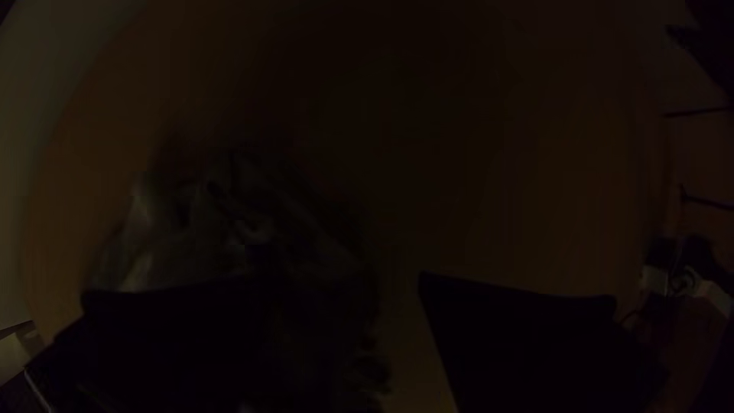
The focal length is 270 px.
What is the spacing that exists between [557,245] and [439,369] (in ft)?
0.539

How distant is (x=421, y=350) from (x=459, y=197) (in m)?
0.130

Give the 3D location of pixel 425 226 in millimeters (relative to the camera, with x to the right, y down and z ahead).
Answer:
(55, 12, 190)

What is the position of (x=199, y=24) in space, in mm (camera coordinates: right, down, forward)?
(-143, -177, 174)

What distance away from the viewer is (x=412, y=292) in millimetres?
192

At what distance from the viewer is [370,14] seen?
0.181 metres

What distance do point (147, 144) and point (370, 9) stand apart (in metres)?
0.228

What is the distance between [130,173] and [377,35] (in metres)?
0.248

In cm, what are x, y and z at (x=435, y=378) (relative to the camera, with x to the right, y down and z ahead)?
(7.8, 15.5, 19.7)

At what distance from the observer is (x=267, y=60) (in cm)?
17.9

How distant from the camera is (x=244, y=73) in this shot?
17.9cm

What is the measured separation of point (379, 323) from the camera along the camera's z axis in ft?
0.631

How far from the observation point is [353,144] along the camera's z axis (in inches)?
7.29

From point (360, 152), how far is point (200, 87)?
0.145 m

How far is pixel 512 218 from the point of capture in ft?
0.637

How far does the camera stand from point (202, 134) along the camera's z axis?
7.06 inches

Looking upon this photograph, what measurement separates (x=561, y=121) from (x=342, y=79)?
22.3 centimetres

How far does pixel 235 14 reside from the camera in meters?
0.175
